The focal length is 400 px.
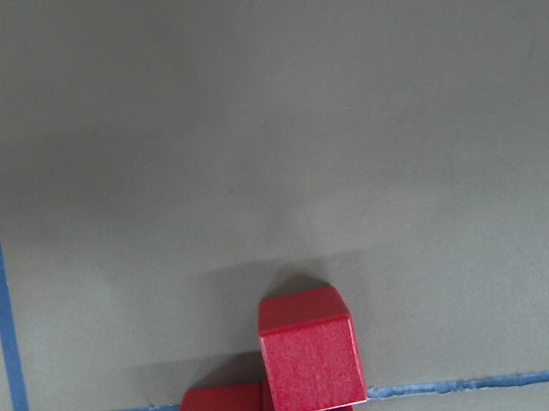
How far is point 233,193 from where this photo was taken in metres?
0.251

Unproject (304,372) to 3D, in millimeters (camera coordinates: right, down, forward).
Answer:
(15, 83, 202)

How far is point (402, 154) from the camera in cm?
25.2

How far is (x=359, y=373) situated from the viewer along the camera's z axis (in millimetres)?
203

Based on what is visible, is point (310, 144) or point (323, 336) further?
point (310, 144)

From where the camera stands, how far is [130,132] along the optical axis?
0.245 m

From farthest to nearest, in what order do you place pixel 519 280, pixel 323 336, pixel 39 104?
pixel 519 280
pixel 39 104
pixel 323 336

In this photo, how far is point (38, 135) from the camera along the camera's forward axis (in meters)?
0.244

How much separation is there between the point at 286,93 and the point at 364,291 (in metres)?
0.136

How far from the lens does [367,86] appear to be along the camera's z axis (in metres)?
0.247

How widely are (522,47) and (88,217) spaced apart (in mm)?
291

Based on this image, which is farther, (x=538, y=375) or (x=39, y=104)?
(x=538, y=375)

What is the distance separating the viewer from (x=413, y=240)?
258 millimetres

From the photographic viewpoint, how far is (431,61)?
0.246 meters

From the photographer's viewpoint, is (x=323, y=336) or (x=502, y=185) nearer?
(x=323, y=336)

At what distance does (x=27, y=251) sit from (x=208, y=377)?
14.1cm

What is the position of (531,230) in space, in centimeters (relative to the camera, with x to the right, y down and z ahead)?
(16.7, 1.5, 25.9)

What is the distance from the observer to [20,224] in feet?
0.817

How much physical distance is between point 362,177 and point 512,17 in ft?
0.442

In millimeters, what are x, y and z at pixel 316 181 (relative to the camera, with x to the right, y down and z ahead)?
(27, -17, 252)

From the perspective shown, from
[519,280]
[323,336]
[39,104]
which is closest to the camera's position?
[323,336]

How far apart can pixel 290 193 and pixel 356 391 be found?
118 mm
